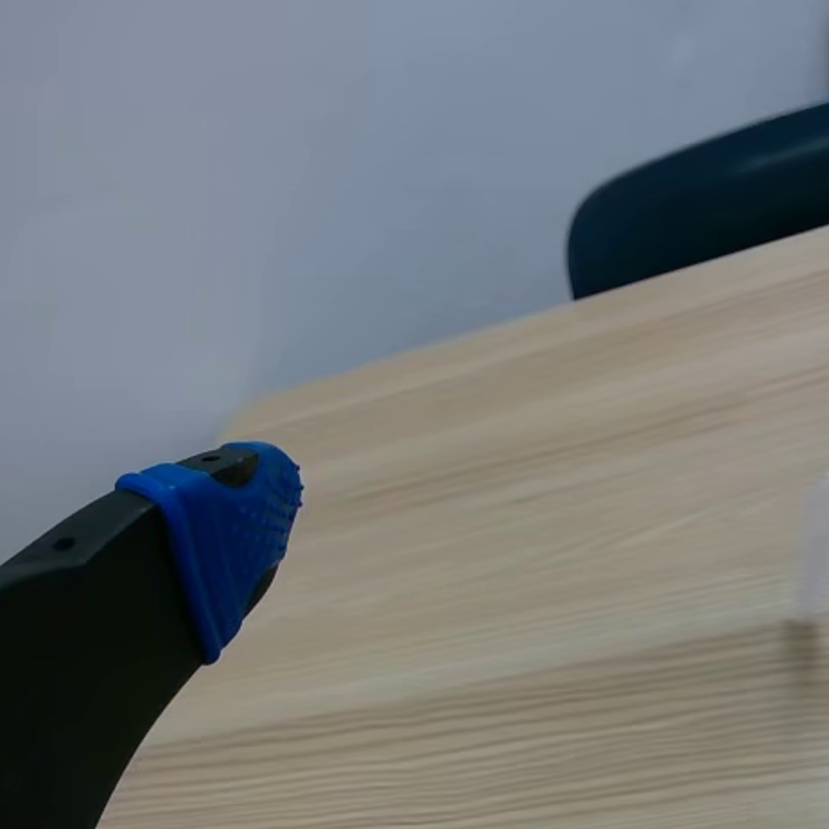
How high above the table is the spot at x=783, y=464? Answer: 0.0 inches.
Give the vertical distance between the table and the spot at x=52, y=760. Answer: 10.5 inches.
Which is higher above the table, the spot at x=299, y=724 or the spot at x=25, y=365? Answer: The spot at x=25, y=365.
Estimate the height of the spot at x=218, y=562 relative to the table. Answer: 10.3 inches.
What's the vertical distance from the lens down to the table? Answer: 12.5 inches.
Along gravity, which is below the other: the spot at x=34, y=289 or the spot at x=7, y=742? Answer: The spot at x=34, y=289.
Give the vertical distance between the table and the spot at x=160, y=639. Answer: 10.3 inches.
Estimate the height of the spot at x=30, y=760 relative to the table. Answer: 10.6 inches.
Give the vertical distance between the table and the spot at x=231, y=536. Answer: 10.3 inches.
